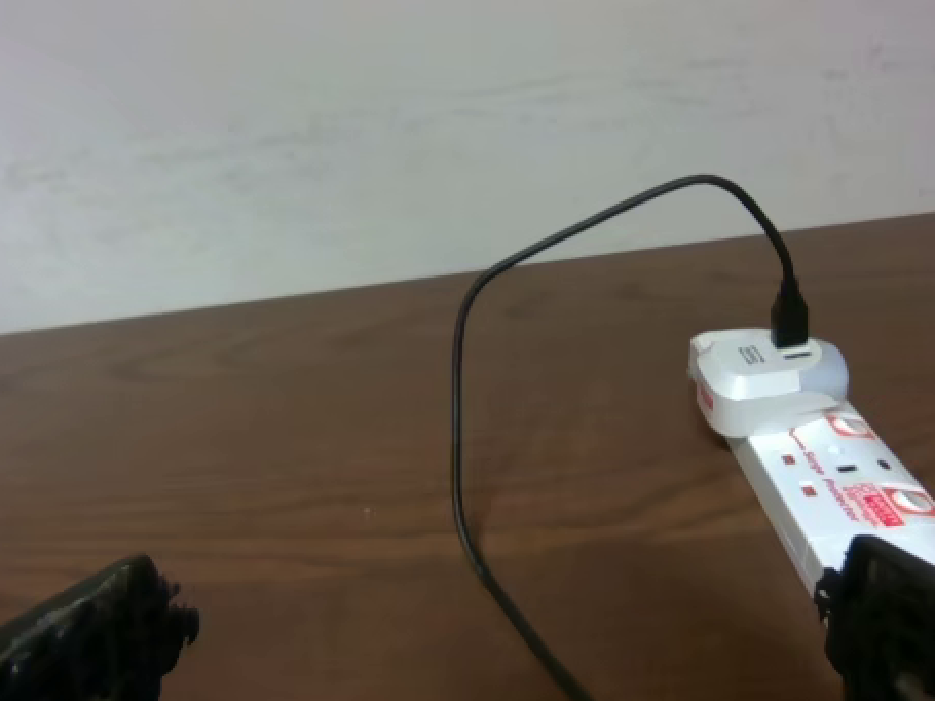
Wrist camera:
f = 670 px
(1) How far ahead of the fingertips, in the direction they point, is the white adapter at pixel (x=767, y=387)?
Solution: 216 mm in the pointing direction.
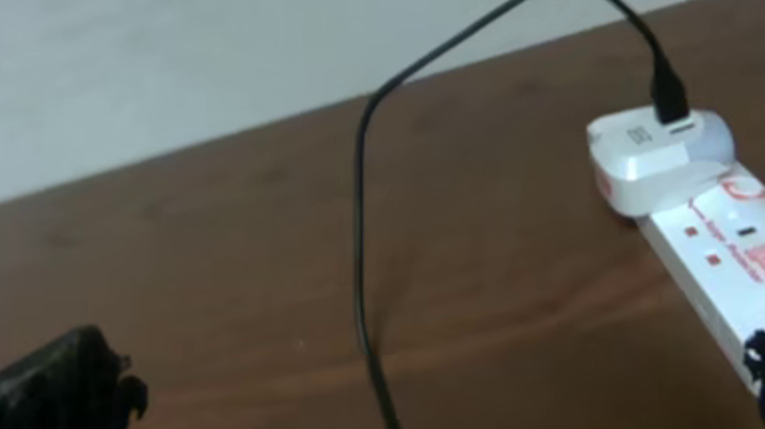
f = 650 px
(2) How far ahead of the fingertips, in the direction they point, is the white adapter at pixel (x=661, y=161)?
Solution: 220 mm in the pointing direction.
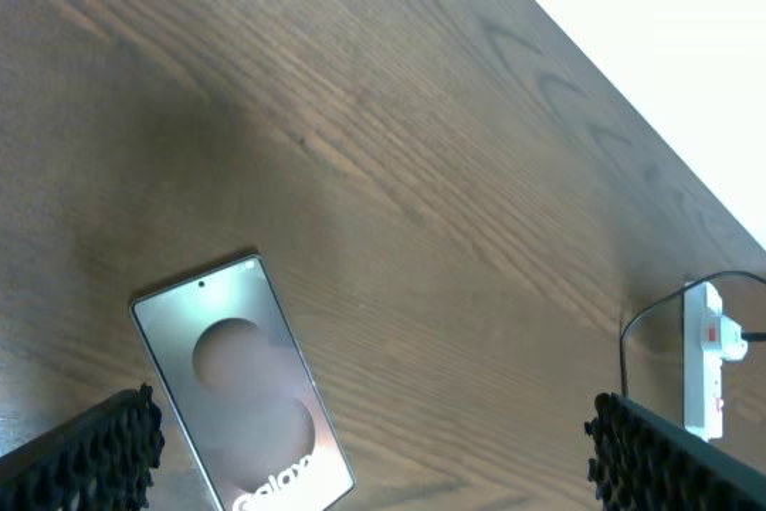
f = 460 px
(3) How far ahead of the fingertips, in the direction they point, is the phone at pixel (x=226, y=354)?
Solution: 146 mm in the pointing direction.
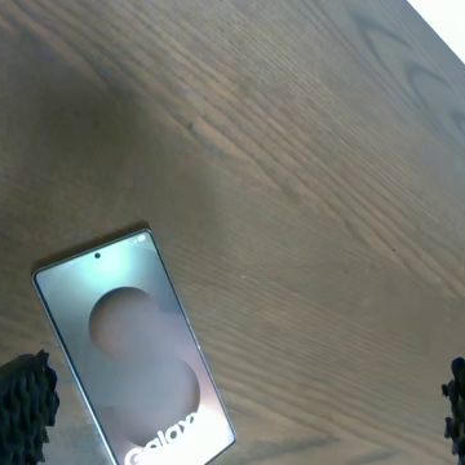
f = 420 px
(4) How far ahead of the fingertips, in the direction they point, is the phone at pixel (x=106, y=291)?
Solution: 147 mm in the pointing direction.
